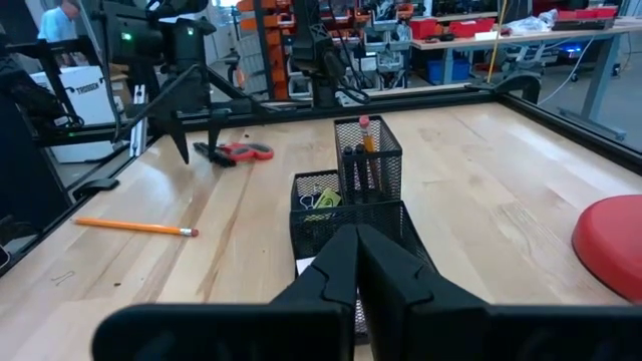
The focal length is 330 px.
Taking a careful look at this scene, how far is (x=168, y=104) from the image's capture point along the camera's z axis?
0.434 m

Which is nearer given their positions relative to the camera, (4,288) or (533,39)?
(4,288)

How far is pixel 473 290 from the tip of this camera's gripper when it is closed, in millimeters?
200

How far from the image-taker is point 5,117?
1.447 meters

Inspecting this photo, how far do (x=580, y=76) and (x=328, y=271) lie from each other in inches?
164.31

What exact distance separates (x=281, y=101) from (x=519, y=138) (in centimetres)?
48.3

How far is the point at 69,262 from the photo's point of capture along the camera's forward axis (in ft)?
1.103

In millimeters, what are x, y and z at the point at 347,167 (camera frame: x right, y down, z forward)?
(22, -11, 277)

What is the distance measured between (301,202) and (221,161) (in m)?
0.220

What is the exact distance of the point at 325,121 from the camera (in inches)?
25.70

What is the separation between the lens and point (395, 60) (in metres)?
2.004

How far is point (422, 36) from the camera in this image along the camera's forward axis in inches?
83.13

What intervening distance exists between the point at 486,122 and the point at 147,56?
21.55 inches

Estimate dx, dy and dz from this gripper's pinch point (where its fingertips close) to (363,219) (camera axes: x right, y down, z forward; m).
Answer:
(0.026, 0.016, 0.181)

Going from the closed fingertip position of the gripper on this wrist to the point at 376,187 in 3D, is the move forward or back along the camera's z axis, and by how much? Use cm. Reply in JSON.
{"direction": "forward", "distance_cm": 17.8}

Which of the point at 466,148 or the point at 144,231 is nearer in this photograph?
the point at 144,231

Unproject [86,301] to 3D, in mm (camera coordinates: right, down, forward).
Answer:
(-210, 107, 287)

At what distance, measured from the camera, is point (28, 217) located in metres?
1.634

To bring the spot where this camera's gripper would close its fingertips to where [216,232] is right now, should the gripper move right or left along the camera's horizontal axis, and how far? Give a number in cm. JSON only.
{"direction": "left", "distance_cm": 12.9}

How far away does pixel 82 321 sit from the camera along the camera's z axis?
268 millimetres

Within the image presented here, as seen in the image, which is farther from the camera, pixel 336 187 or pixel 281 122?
pixel 281 122

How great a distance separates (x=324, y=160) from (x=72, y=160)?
2.986 metres

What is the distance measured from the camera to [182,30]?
44.5cm

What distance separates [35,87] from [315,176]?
23.39 inches

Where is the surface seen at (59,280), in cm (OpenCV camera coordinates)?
(-25.7, 9.7, 31.5)

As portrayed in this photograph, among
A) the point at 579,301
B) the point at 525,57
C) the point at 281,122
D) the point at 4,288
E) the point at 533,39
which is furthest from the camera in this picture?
the point at 525,57

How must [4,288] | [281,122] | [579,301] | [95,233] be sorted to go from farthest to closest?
[281,122]
[95,233]
[4,288]
[579,301]
